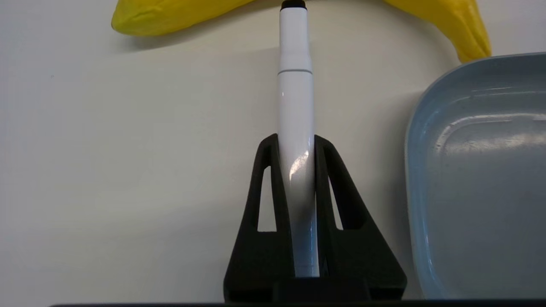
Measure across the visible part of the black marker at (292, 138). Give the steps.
Actual span ≈ 1.5 cm
Edge pixels: (278, 139), (314, 138)
Span in pixels = √((314 - 278)² + (139 - 138)²) = 36 px
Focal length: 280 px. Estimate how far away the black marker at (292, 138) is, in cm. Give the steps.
Distance = focal length × actual span / span in pixels = 280 × 1.5 / 36 = 11.7 cm
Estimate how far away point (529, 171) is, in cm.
13.9
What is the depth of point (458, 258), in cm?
13.2
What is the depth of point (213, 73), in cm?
16.7
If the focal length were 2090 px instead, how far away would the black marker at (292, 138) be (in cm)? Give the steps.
Distance = focal length × actual span / span in pixels = 2090 × 1.5 / 36 = 87.1 cm
